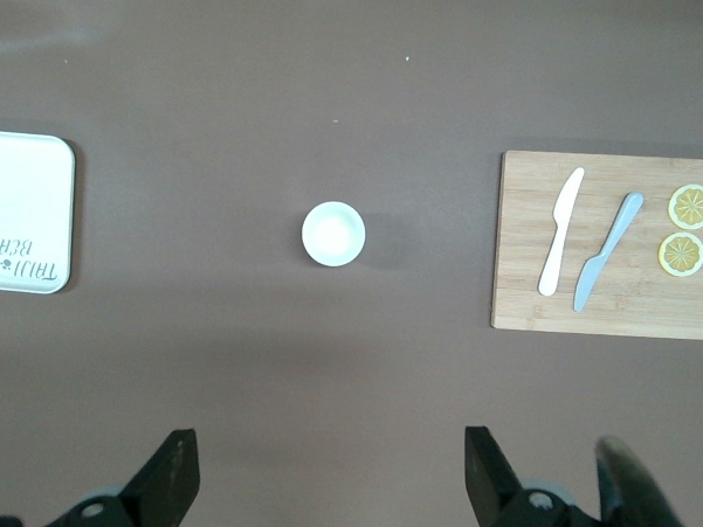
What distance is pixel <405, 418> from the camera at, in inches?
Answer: 24.8in
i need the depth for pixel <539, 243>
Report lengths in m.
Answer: 0.594m
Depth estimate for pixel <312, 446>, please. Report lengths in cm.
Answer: 64.0cm
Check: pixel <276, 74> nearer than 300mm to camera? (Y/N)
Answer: N
